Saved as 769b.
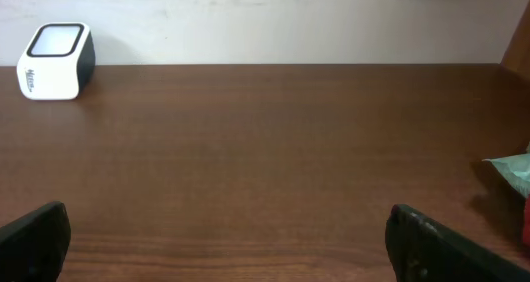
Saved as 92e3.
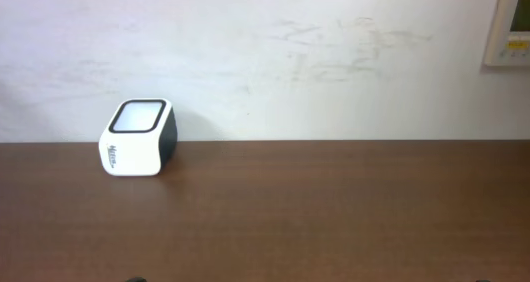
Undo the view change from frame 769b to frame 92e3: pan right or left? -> Right
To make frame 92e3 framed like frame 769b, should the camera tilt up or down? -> Down
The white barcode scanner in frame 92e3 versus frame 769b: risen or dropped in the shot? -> Dropped
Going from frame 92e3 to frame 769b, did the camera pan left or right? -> Right
